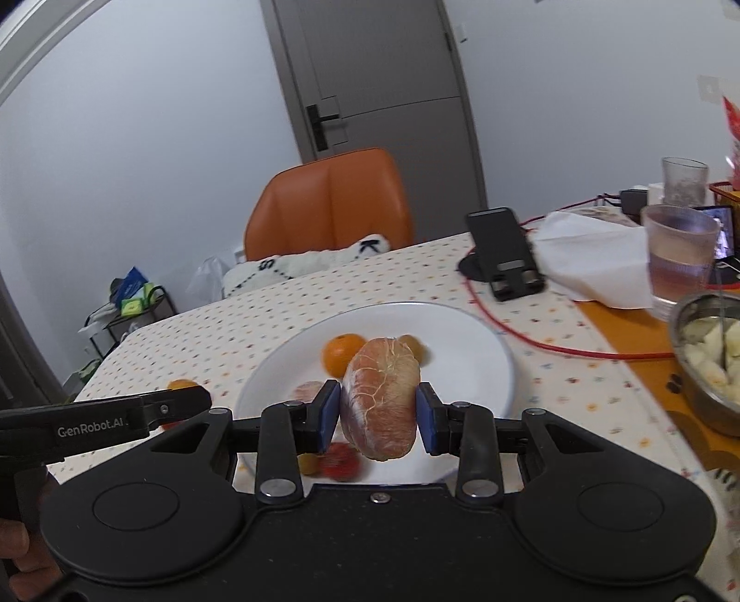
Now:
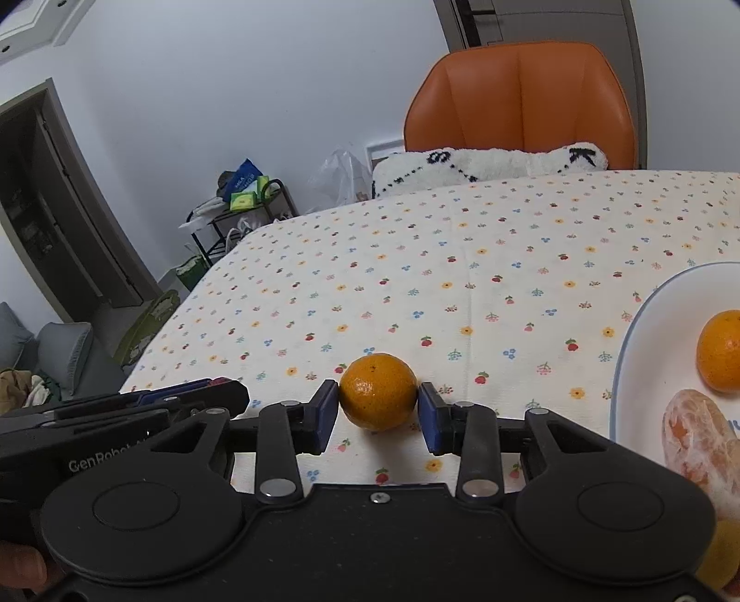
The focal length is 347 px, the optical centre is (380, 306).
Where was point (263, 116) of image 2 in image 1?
[147, 226]
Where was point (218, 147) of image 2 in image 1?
[109, 255]
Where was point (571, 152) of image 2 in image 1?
[361, 244]
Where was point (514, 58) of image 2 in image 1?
[326, 171]
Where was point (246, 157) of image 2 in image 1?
[133, 265]
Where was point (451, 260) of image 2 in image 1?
[232, 338]
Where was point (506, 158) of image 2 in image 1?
[316, 258]
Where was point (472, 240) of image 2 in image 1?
[247, 325]
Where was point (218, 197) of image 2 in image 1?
[110, 302]
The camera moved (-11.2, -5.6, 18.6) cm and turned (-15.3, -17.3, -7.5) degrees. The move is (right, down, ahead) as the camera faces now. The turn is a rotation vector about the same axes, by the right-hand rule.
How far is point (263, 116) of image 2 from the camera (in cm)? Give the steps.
Match in image 1: (147, 226)
Lens distortion: too large to triangulate
Depth by eye ≈ 148.8 cm
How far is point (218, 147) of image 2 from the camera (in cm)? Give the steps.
Match in image 1: (109, 255)
Lens distortion: too large to triangulate
Depth by eye ≈ 163.3 cm
